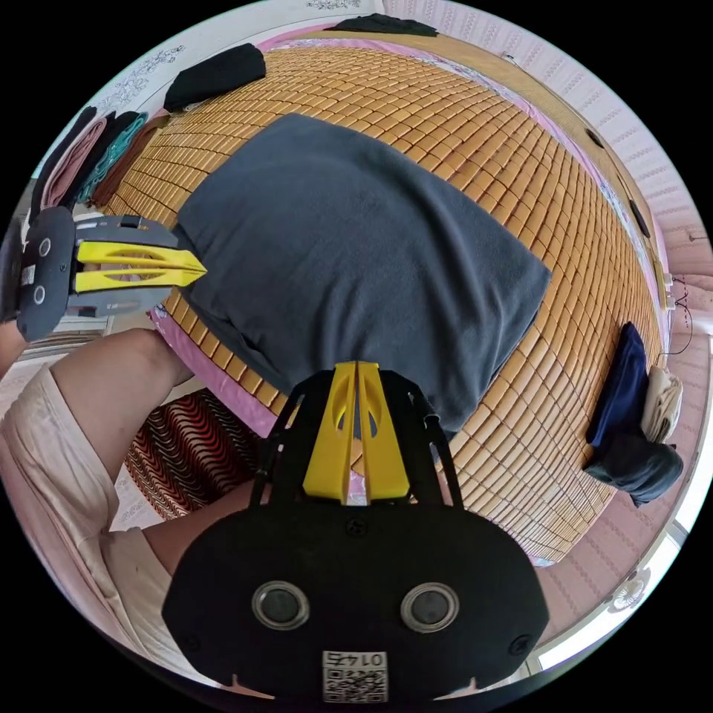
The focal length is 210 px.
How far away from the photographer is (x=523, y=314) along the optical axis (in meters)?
0.214

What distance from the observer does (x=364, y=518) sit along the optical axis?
0.152ft

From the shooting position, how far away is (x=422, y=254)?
0.224 meters

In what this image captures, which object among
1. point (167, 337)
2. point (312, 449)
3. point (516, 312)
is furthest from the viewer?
point (167, 337)

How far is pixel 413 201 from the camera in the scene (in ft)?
0.704

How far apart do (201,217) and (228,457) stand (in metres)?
0.504

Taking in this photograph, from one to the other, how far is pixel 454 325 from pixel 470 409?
0.103 m

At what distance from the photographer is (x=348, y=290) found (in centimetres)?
23.2

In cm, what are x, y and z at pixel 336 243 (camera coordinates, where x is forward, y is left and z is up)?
(22.6, 2.2, 14.5)

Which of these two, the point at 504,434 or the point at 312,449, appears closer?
the point at 312,449

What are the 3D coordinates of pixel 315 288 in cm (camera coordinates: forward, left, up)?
(23.3, 4.6, 8.9)

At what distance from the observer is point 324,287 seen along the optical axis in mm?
233

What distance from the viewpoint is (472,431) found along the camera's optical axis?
249 millimetres

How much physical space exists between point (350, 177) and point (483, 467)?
451 mm

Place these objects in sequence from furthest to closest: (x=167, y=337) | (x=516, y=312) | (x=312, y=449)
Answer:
(x=167, y=337), (x=516, y=312), (x=312, y=449)

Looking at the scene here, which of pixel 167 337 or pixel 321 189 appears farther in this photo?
pixel 167 337

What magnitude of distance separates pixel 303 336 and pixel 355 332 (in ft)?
0.201

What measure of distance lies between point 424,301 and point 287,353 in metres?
0.173

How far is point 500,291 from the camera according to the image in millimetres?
214

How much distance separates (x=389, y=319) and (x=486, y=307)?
120 millimetres

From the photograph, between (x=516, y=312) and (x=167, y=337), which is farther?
(x=167, y=337)

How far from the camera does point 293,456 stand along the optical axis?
0.068 meters

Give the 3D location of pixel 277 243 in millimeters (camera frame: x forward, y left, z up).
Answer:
(227, 97, 152)
